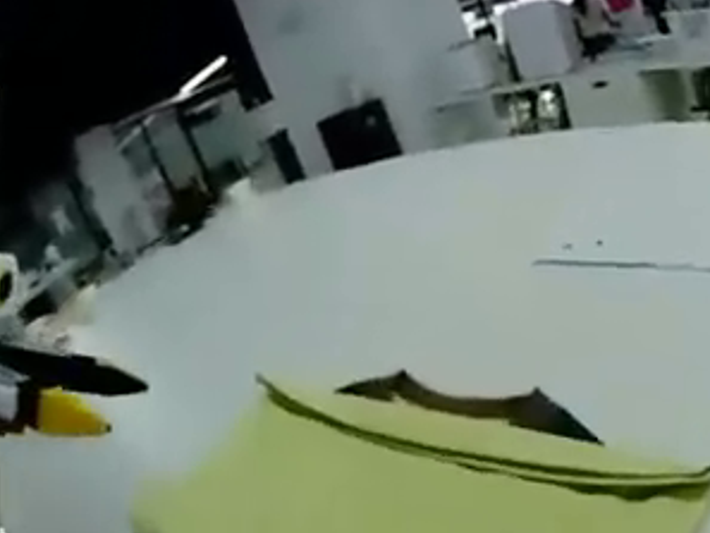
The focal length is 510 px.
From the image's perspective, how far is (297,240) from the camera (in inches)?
37.85

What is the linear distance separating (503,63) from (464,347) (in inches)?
100.88

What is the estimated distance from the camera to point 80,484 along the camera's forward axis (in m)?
0.462

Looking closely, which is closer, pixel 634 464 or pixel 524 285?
pixel 634 464

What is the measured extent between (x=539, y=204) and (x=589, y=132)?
41.3cm

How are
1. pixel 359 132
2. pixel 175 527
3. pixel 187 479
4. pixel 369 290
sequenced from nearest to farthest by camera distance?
pixel 175 527, pixel 187 479, pixel 369 290, pixel 359 132

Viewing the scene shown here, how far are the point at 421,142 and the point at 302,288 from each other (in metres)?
2.523

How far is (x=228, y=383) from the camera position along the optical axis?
0.520 m

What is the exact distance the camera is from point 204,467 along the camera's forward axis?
38.2cm

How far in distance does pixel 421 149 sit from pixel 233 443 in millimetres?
2835

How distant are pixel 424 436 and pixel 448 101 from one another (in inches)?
106.51

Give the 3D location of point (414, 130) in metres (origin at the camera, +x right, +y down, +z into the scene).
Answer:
(0.339, -0.839, 3.010)

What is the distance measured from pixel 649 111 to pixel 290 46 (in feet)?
7.448

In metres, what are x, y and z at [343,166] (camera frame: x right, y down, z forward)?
(-0.082, -0.608, 3.031)

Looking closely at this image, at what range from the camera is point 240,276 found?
35.51 inches

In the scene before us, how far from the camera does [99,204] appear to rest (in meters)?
5.814

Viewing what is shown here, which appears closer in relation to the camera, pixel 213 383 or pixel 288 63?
pixel 213 383

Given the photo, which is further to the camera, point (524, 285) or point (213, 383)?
point (213, 383)

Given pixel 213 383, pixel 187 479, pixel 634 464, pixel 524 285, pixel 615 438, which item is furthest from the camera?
pixel 213 383

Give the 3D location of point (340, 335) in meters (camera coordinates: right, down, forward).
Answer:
(-0.015, 0.070, 0.513)

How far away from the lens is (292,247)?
3.031 feet

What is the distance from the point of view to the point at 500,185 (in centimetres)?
79.1

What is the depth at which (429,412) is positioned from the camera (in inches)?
12.94
